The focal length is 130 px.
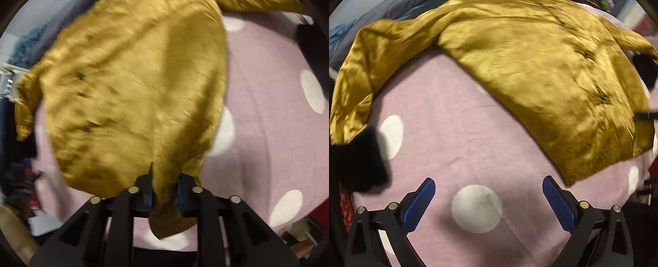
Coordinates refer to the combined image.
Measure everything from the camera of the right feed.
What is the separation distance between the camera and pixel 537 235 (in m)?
0.15

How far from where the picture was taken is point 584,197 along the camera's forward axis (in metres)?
0.16

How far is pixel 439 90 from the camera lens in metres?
0.20

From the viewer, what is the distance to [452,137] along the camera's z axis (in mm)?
180

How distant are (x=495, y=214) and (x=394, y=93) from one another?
0.27 meters

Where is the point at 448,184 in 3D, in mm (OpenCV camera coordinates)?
(-60, 67, 163)

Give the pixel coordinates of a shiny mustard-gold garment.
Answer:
(533, 79)

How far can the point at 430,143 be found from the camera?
0.18m

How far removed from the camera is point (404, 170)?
16.3cm

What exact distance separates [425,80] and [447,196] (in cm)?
18.9

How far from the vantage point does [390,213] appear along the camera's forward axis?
5.0 centimetres

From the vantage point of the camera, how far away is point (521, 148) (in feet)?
0.59

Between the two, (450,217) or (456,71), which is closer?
(450,217)

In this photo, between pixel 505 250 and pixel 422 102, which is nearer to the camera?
pixel 505 250

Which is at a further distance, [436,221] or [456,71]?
[456,71]

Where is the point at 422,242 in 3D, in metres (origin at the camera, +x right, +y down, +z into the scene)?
(-0.108, 0.167, 0.134)

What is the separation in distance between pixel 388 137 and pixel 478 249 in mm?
226

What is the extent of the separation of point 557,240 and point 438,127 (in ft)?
0.84
